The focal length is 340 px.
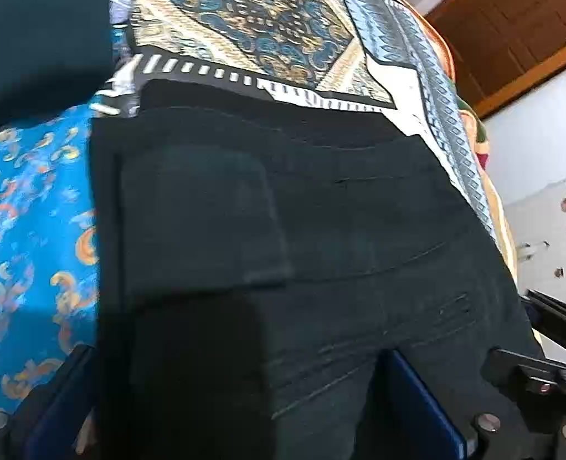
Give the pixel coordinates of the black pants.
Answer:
(297, 240)

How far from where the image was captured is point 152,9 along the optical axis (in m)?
0.17

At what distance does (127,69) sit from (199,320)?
12.9cm

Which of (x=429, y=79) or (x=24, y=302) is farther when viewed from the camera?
(x=429, y=79)

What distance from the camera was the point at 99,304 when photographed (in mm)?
95

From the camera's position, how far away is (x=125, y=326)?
9.4cm

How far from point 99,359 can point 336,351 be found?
0.247 ft

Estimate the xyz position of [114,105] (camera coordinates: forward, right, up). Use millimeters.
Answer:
(137, -77, 60)

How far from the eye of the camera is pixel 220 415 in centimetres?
8.4

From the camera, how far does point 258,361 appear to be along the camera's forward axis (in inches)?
3.66

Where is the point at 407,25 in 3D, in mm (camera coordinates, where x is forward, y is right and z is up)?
(392, 181, 285)

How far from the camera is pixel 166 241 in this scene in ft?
0.33

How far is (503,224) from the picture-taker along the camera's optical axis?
0.41m

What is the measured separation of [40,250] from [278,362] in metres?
0.10

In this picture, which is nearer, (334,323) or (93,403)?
(93,403)

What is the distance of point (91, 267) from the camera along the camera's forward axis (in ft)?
0.35

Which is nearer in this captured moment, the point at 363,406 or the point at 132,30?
the point at 363,406

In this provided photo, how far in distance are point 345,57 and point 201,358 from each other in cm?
28.2
